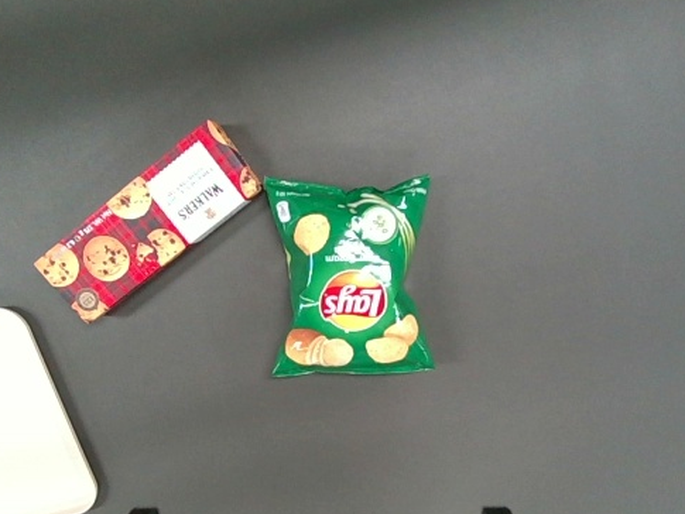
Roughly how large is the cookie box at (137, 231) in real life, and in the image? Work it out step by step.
Physical size ≈ 21.6 cm
Edge pixels: (59, 293), (238, 153)
Apparent size = sqrt((238 - 59)^2 + (293 - 153)^2) = 227 px
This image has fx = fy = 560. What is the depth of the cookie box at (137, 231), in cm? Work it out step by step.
Distance from the camera = focal length * physical size / apparent size = 560 * 21.6 / 227 = 53.3 cm
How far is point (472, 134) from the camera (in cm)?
52.9
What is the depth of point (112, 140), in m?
0.541
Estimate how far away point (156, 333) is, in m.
0.579
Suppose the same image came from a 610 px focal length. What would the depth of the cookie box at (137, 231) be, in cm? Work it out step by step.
Distance from the camera = focal length * physical size / apparent size = 610 * 21.6 / 227 = 58.0 cm
